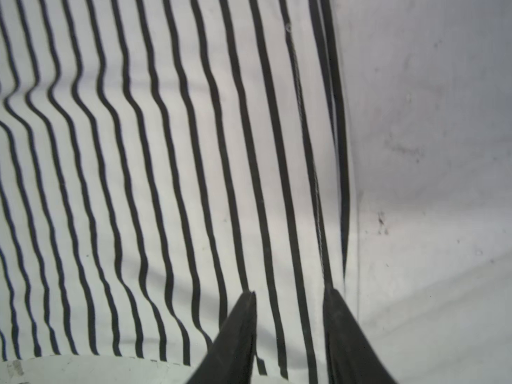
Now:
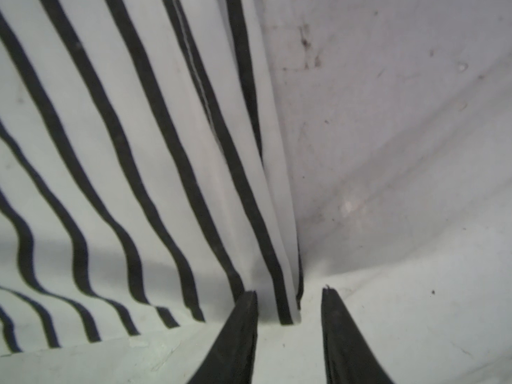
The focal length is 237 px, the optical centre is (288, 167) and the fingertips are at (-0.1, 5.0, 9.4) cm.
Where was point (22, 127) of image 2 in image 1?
[220, 232]
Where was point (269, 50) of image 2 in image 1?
[359, 220]
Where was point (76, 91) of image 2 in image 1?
[253, 223]
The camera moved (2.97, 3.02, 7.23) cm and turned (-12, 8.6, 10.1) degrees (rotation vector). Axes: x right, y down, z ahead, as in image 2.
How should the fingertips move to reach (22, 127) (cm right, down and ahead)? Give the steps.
Same point in image 1: (220, 232)
Lens distortion: small
Corrected for the turn = (220, 232) rotated by (12, -8.6, -10.1) degrees = (192, 197)
Parallax in x = 192 − 22 = 170 px
Pixels from centre = 192 − 288 = -96 px
Depth = (focal length × move right − pixels from centre × move ahead) ÷ parallax = (237 × 2.97 − (-96) × 7.23) ÷ 170 = (703.89 − (-694.08)) ÷ 170 = 1397.97 ÷ 170 = 8.2 cm
Right of the camera = (x − centre x) × depth ÷ focal length = (22 − 288) × 8.2 ÷ 237 = -9.2 cm
Down from the camera = (y − centre y) × depth ÷ focal length = (127 − 167) × 8.2 ÷ 237 = -1.4 cm
Offset = (right, down, depth) − fingertips = (-9.2, -1.4, 8.2) − (-0.1, 5.0, 9.4) = (-9.1, -6.4, -1.2) cm
If I closed now, would that point be between the fingertips? no
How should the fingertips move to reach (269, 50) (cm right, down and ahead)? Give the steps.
Same point in image 1: (359, 220)
Lens distortion: small, but non-square pixels can throw off triangulation
Depth by eye ≈ 8.0 cm
Right of the camera ≈ -0.7 cm
Down from the camera ≈ -3.7 cm
Offset = (right, down, depth) − fingertips = (-0.7, -3.7, 8.0) − (-0.1, 5.0, 9.4) = (-0.6, -8.7, -1.4) cm
If I closed now, would that point be between the fingertips? no
